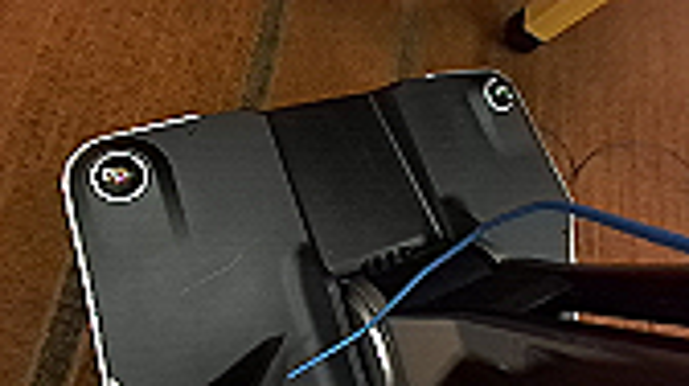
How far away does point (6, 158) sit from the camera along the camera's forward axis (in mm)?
495

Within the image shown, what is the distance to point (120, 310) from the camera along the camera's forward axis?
1.239 ft

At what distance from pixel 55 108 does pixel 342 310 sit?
1.966ft

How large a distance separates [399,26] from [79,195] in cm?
78.5

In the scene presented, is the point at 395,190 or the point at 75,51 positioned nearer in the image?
the point at 395,190

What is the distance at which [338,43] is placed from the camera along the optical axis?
0.864 m

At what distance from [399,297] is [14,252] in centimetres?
47.7

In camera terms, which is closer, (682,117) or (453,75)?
(453,75)

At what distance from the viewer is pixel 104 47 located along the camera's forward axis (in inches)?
27.10

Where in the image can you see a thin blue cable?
[453, 248]

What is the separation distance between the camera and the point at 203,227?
417mm

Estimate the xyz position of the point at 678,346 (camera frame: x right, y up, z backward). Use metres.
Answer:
(0.150, -0.069, -0.166)

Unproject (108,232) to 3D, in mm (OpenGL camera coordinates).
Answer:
(-247, -41, -390)

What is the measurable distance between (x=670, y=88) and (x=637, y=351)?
4.381ft

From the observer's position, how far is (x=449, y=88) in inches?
22.27

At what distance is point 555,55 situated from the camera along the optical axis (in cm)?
102.4

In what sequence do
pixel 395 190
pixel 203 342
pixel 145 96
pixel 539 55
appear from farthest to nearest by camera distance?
pixel 539 55, pixel 145 96, pixel 395 190, pixel 203 342

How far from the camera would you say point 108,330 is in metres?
0.370
